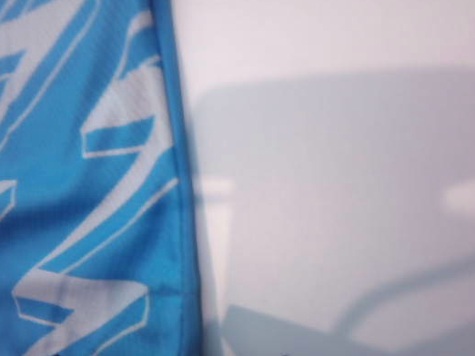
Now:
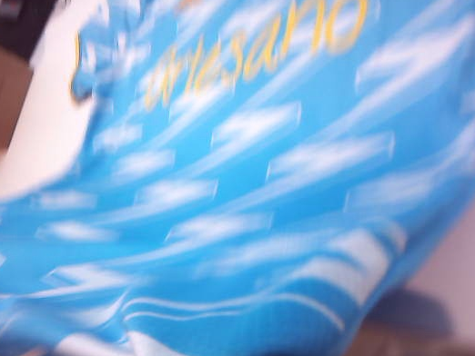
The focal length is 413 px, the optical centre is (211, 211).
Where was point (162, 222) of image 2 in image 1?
out of view
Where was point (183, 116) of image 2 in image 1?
out of view
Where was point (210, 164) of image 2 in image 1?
out of view
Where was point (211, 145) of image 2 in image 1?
out of view
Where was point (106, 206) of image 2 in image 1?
out of view
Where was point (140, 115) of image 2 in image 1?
out of view
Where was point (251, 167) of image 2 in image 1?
out of view
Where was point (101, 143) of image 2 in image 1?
out of view
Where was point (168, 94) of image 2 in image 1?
out of view
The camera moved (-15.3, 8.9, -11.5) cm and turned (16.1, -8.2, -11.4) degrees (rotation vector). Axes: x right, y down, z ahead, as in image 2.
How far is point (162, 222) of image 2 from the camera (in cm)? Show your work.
Match in image 1: out of view, so can't triangulate
Depth by eye ≈ 34.2 cm
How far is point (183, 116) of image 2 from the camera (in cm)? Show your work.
Match in image 1: out of view, so can't triangulate
Depth by eye ≈ 38.4 cm
